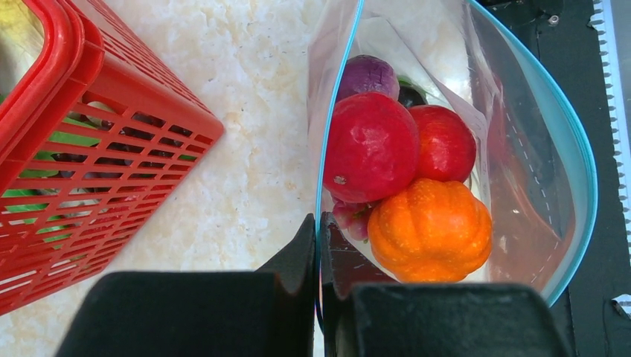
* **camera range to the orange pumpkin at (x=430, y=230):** 19.4 centimetres
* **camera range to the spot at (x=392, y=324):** 3.1 centimetres
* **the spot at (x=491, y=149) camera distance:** 33.3 centimetres
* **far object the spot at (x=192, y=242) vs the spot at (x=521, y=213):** the spot at (x=192, y=242)
